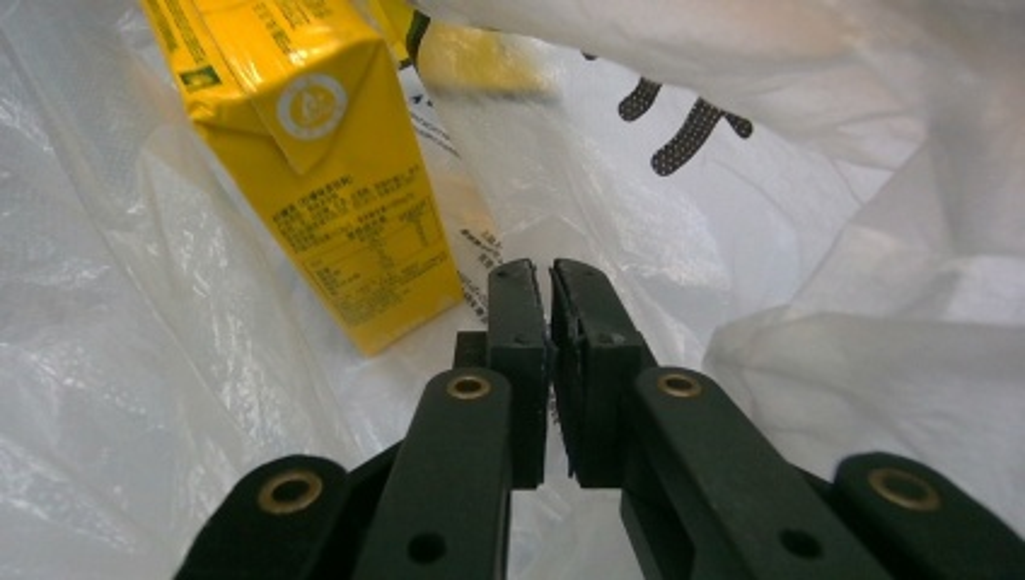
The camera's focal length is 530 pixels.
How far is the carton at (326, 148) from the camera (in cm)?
11.4
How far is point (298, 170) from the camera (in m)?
0.12
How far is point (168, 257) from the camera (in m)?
0.21
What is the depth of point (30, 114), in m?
0.26
